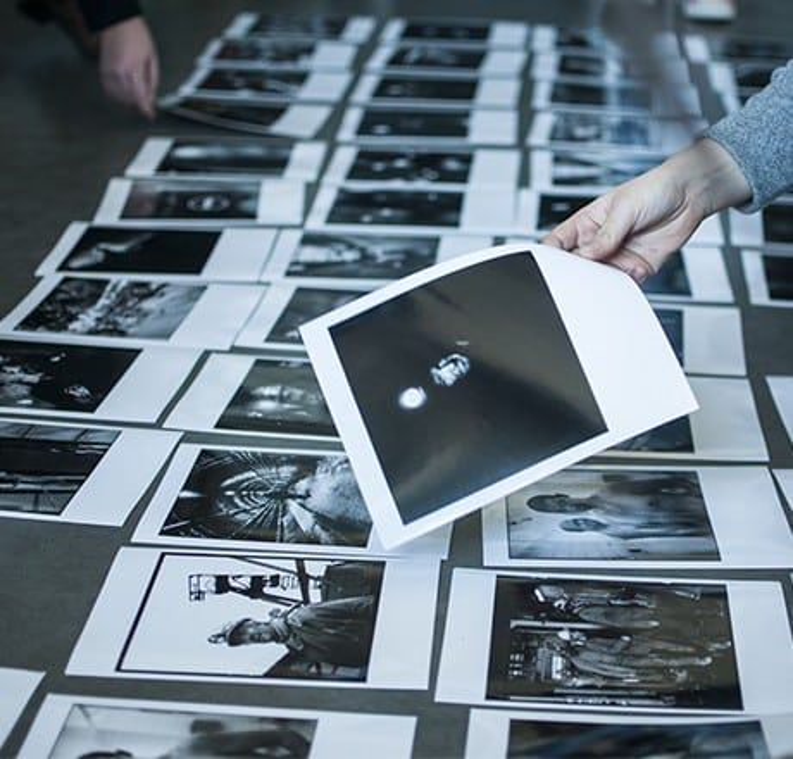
Prompt: Give the depth of the portrait photograph at pixel column 261, row 620 relative to the camera. In metres, please.
Response: 1.52 m

Prompt: Sanity check: how long is the portrait photograph at pixel column 261, row 620 really in metres?
Response: 0.24 m

Prompt: wondering how long the black and white photograph at pixel column 481, row 380 is
In metres, please.
Response: 0.25 m

